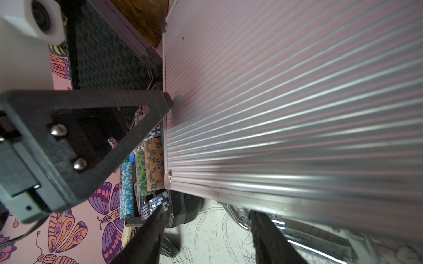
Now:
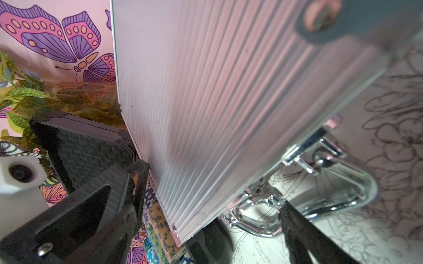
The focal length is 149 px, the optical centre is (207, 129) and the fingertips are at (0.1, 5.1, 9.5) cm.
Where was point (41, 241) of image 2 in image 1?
[58, 120]
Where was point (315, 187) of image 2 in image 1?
[310, 226]
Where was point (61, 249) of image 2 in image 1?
[72, 140]
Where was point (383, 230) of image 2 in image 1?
out of view
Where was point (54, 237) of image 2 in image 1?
[70, 124]
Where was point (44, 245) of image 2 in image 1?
[59, 126]
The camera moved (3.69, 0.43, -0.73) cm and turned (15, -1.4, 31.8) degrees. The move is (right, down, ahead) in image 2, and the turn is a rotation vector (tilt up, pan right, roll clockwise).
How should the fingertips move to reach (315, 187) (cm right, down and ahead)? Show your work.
Same point in image 1: (310, 226)
Lens distortion: small
Corrected for the turn = (310, 226) rotated by (-15, 1.4, -31.8) degrees = (389, 202)
Shift in x = 389 - 315 = 74 px
Pixels from centre = 389 - 207 = 182 px
Depth = (focal length · move right - pixels from centre · move ahead) / shift = (149 · 3.69 - 182 · (-0.73)) / 74 = (549.81 - (-132.86)) / 74 = 682.67 / 74 = 9.2 cm
Right of the camera ≈ 6.7 cm
Down from the camera ≈ 3.3 cm
From the fingertips = (right, down, depth) - fingertips = (6.7, 3.3, 9.2) - (0.1, 5.1, 9.5) = (6.6, -1.8, -0.3) cm
If I closed now, would that point be between the fingertips? no
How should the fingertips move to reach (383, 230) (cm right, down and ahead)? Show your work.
Same point in image 1: out of view, so can't triangulate
Depth by eye ≈ 8.0 cm
Right of the camera ≈ 9.4 cm
Down from the camera ≈ 5.1 cm
From the fingertips = (right, down, depth) - fingertips = (9.4, 5.1, 8.0) - (0.1, 5.1, 9.5) = (9.3, 0.0, -1.5) cm
If I closed now, would that point be between the fingertips? no
